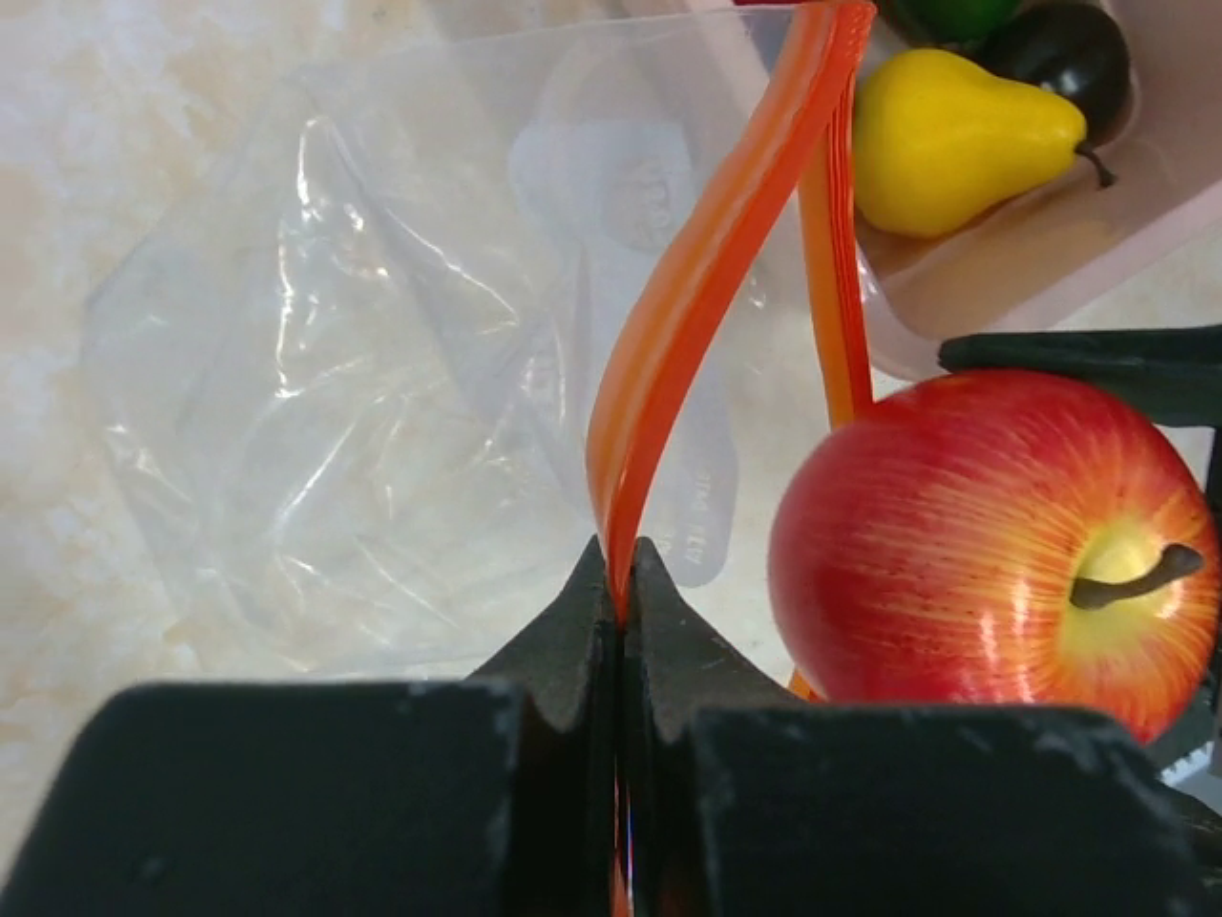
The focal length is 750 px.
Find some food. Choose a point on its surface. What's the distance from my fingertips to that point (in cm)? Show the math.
Where the fingertips would meet: pixel (625, 556), depth ≈ 14.9 cm
Food: pixel (951, 138), depth ≈ 29.1 cm
Forward = object depth − fingertip depth = 29.1 − 14.9 = 14.2 cm
Right of the fingertips ≈ 12.9 cm
Down from the fingertips ≈ -14.6 cm
Total distance = √(forward² + right² + down²) = √(14.2² + 12.9² + (-14.6)²) = 24.1 cm
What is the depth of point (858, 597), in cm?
12.6
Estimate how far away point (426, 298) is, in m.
0.35
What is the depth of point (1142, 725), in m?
0.12
